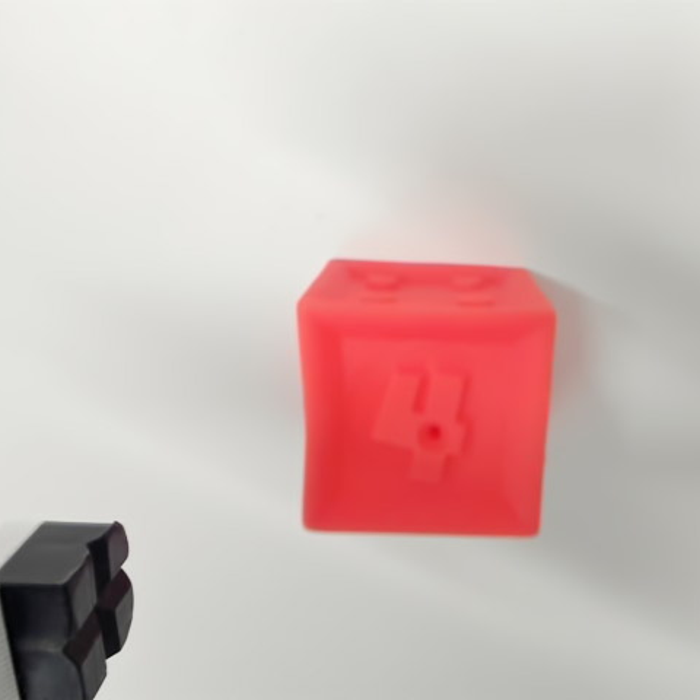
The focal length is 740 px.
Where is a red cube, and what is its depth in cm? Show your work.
Position in the image: (428, 358)
Edges: (305, 394), (549, 401)
Span in the image = sqrt((549 - 305)^2 + (401 - 394)^2) = 244 px
True span ≈ 5.2 cm
Distance from the camera = focal length * true span / span in the image = 740 * 5.2 / 244 = 15.8 cm
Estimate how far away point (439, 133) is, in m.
0.187
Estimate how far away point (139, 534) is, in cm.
22.2
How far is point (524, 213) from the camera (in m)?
0.193
